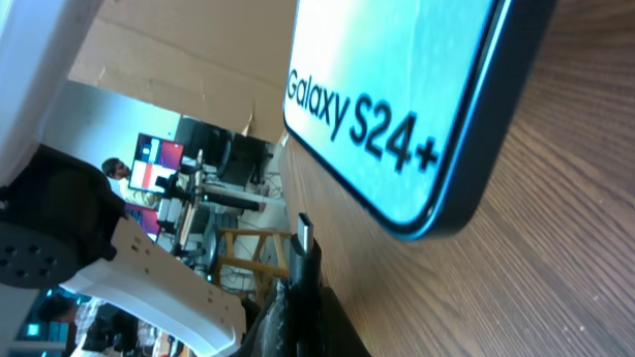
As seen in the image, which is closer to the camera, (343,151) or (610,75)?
(343,151)

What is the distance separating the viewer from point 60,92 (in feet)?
0.674

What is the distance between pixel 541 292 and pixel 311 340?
25.6 cm

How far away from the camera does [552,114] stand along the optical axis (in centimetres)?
28.5

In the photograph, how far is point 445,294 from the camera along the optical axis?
33.6 cm

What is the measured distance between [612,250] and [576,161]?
0.070m

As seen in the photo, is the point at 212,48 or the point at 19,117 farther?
the point at 212,48

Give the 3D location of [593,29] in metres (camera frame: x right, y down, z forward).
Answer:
(0.224, -0.121, 0.274)

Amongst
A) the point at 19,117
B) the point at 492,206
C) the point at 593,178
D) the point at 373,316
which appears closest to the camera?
the point at 19,117

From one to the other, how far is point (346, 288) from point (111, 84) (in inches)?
27.32

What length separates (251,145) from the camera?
3602mm

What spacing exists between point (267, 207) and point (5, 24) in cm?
320.5

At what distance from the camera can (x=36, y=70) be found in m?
0.186

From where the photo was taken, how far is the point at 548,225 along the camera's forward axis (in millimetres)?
266

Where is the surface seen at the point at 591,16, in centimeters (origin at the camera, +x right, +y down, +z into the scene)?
(22.6, -13.4, 27.8)

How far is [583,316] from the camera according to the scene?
23.2 cm

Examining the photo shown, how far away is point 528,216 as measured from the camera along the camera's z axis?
11.11 inches

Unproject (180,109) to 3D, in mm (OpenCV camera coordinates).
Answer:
(-334, -169, 813)

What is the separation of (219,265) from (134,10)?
1602 mm

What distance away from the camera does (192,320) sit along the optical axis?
0.338 meters

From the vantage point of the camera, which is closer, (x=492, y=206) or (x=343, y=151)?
(x=343, y=151)

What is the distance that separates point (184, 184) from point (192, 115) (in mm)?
1914

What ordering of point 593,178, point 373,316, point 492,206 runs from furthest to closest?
point 373,316
point 492,206
point 593,178
